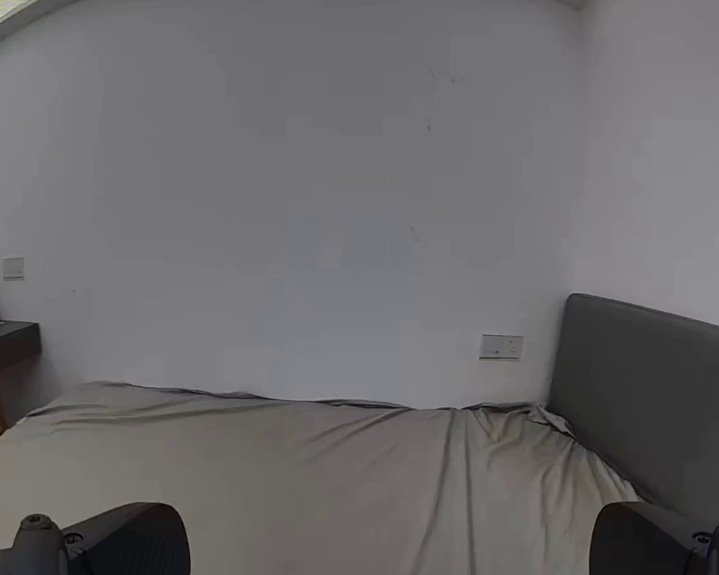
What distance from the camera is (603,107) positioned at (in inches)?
43.03

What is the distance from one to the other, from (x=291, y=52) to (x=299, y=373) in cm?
120.1

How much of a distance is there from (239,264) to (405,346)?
66.7 cm

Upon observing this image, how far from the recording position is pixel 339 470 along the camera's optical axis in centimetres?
85.6

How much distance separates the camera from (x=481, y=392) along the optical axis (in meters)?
1.32

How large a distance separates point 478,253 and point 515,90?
0.69 meters

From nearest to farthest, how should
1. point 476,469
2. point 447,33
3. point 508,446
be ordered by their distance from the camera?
1. point 476,469
2. point 508,446
3. point 447,33

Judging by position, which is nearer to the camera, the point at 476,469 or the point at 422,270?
the point at 476,469

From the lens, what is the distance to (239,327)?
1262 millimetres

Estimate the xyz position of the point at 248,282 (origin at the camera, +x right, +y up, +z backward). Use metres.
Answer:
(-0.394, 0.025, -1.248)

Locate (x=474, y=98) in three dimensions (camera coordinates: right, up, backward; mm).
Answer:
(414, 727, -1208)

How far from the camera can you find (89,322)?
4.046 ft

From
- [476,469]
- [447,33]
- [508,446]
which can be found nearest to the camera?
[476,469]

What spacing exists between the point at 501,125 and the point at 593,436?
1166 mm

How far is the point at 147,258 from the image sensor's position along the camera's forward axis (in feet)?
4.01

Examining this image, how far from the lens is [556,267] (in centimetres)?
127.9

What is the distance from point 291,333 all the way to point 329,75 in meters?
0.95

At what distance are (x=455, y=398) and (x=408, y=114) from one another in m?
1.08

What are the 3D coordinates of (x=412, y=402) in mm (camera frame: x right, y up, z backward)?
(199, -437, -1313)

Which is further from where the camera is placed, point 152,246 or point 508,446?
point 152,246

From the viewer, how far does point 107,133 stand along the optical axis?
3.830 ft

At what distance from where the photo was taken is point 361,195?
1.23m

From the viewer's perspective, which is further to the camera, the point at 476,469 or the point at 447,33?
the point at 447,33
